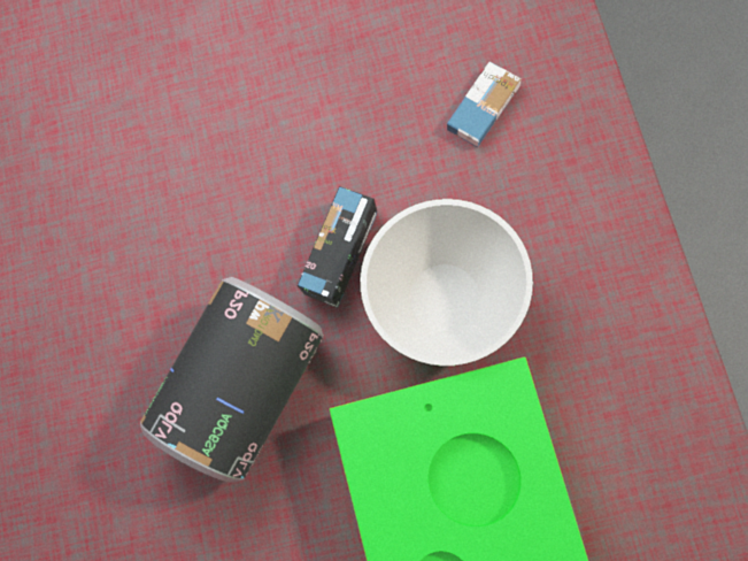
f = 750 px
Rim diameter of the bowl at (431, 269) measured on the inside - 0.096 m
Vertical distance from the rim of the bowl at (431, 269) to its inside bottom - 0.052 m
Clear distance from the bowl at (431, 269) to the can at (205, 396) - 0.032 m
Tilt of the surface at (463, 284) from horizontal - 0 degrees
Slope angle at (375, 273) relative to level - 73 degrees
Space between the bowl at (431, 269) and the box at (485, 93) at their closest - 0.066 m
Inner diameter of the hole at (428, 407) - 0.005 m
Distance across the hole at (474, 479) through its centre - 0.054 m
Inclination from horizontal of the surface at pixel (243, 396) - 32 degrees
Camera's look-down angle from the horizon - 76 degrees
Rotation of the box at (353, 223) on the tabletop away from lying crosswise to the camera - 68 degrees
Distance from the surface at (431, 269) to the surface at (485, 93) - 0.127 m
